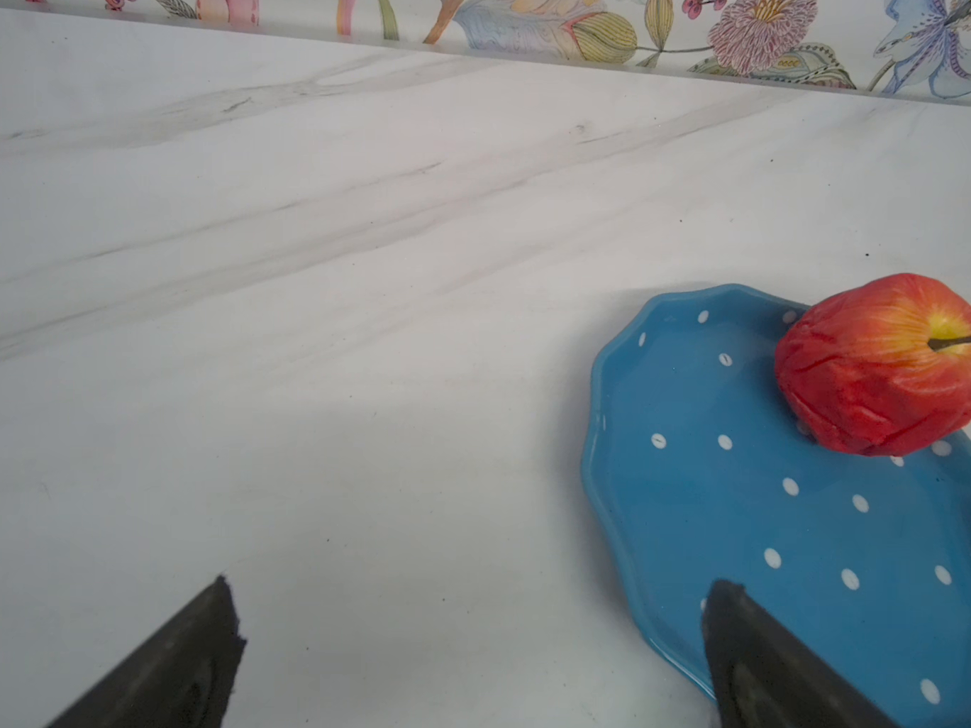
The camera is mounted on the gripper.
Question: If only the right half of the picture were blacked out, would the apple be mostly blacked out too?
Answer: yes

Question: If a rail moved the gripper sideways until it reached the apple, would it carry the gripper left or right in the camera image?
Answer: right

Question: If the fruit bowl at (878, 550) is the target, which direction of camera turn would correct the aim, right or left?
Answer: right

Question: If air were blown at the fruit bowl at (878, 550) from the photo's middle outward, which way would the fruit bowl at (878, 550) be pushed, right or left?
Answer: right

